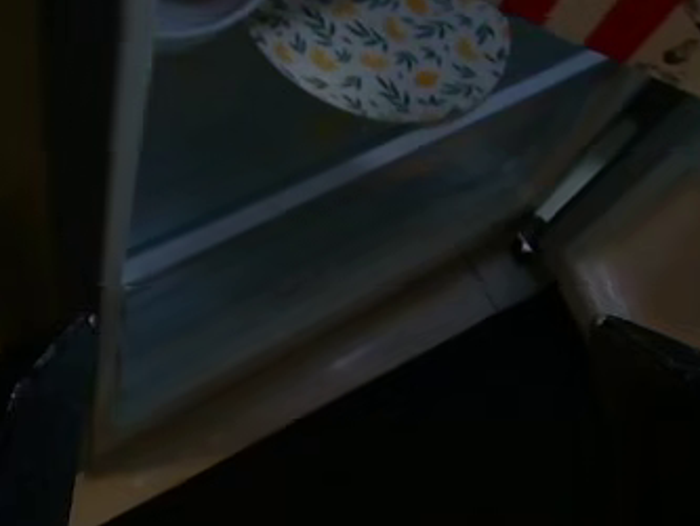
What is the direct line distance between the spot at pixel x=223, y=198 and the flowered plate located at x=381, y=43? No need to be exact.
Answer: 7 in.
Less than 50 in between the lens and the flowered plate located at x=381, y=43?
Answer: Yes.
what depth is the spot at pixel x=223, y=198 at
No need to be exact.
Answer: 20 in.
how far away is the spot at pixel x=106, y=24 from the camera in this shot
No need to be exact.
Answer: 9 in.
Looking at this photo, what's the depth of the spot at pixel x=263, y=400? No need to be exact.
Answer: 30 in.
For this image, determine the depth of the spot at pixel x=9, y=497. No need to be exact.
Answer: 3 in.
